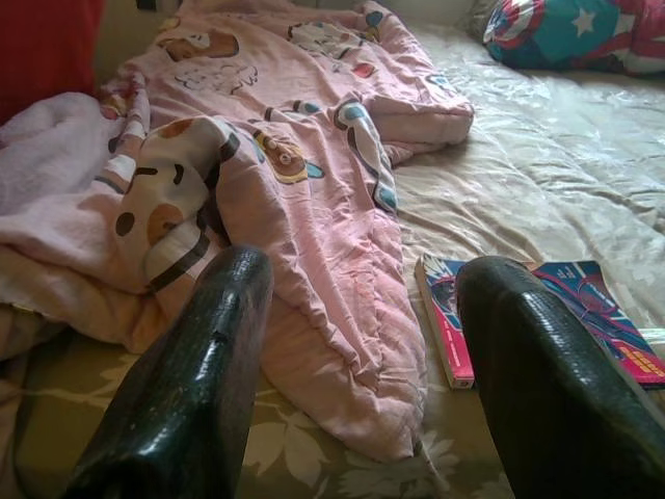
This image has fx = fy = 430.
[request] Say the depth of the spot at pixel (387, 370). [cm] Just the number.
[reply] 34.7
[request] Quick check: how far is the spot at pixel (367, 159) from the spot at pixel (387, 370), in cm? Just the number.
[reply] 29.7
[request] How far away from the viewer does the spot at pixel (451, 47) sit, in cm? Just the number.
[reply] 126.9
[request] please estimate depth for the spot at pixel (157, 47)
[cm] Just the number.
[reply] 88.6
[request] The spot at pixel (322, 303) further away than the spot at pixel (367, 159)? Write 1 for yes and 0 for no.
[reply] 0
